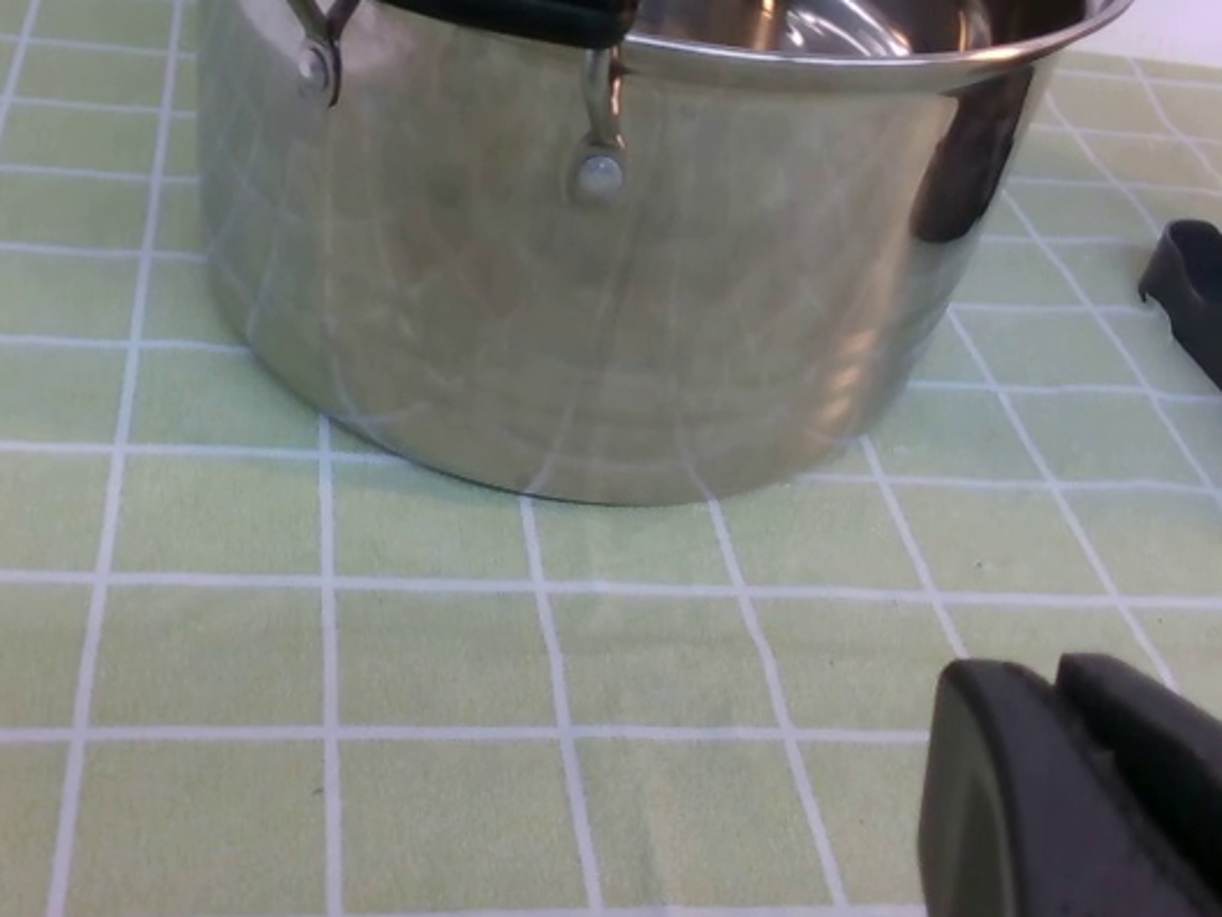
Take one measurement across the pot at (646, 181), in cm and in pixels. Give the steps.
True size ≈ 18.7 cm
Opposite edges: (200, 169), (1005, 169)
Size in the image = 1005 - 200 = 805 px
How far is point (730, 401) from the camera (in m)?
0.324
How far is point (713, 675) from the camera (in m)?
0.314
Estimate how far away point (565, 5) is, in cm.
20.5
